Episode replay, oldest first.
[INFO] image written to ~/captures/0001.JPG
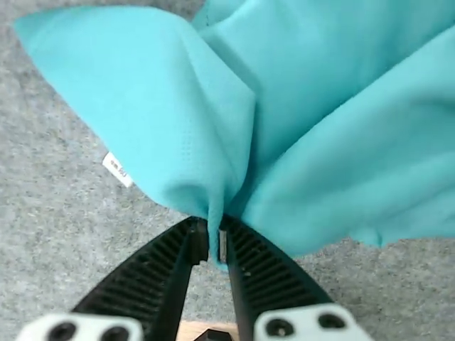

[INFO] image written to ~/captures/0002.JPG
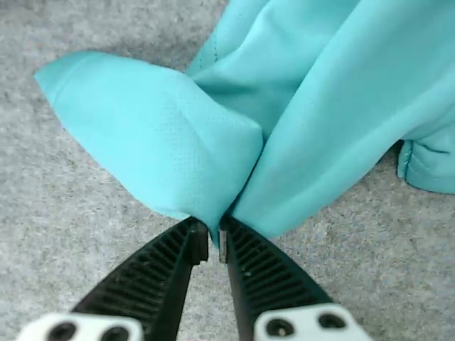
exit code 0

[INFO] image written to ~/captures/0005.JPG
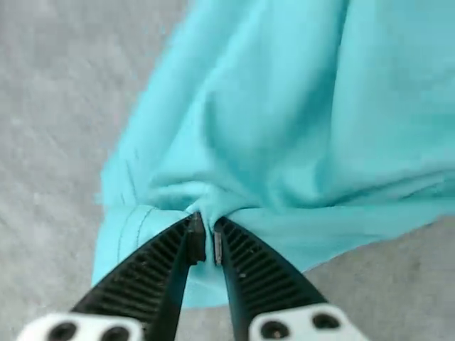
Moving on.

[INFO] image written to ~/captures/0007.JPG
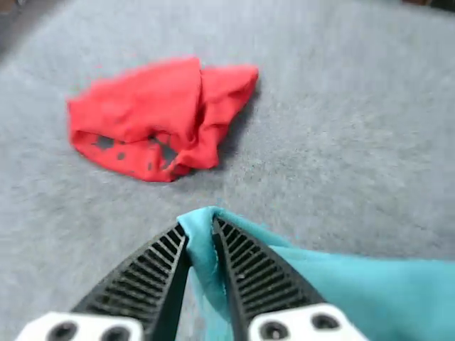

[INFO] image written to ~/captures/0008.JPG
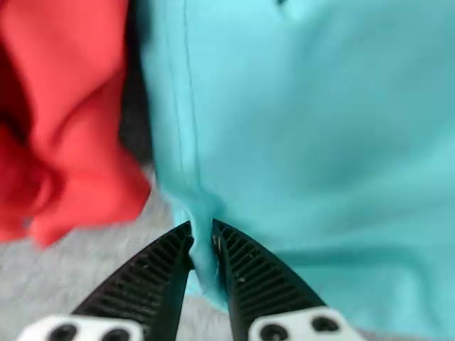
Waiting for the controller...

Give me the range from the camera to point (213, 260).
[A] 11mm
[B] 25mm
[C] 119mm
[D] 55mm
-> C
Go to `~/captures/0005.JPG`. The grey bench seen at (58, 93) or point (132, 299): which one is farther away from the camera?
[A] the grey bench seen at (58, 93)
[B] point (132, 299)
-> A
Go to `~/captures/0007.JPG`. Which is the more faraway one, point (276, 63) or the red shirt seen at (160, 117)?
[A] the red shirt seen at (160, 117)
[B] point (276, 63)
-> B
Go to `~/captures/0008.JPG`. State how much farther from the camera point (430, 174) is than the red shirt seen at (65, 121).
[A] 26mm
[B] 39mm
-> B
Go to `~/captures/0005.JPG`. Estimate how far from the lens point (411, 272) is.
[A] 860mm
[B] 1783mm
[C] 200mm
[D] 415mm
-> C
